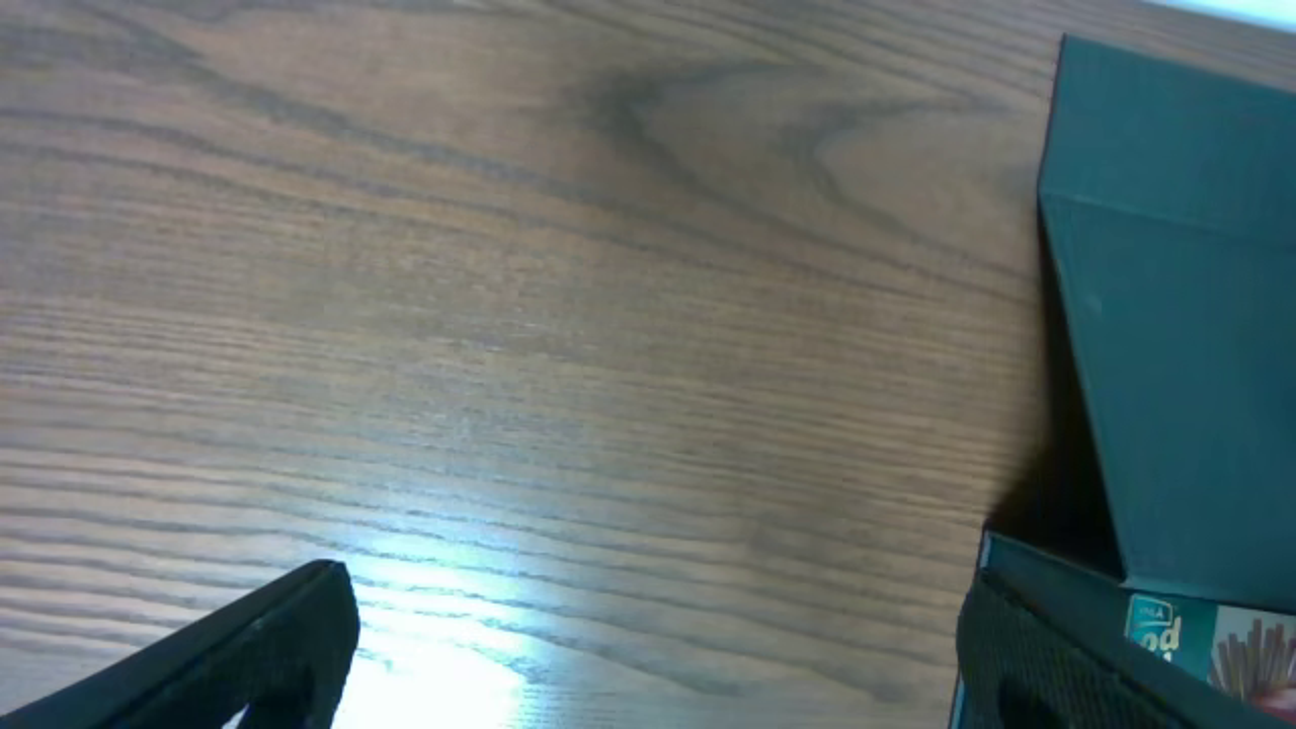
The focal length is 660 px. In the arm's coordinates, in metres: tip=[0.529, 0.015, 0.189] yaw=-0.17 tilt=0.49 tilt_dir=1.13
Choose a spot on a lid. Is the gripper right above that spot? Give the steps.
Lid: at (1167, 175)
Where the gripper would land: (585, 449)
Error right in the image ≈ 0.285 m
Error up in the image ≈ 0.135 m
Image right, in the arm's axes = (cos(yaw), sin(yaw)) = (cos(-0.17), sin(-0.17)) = (0.986, -0.169)
Image up, in the arm's axes = (-sin(yaw), cos(yaw)) = (0.169, 0.986)
Move = error right · image right + error up · image up = 0.285 · (0.986, -0.169) + 0.135 · (0.169, 0.986) = (0.304, 0.085) m
Goal = tip + move = (0.529, 0.015) + (0.304, 0.085) = (0.833, 0.100) m
Distance to move = √(0.304² + 0.085²) = 0.316 m
Lined up (within 0.02 m)? 0.316 ≥ 0.02, so no
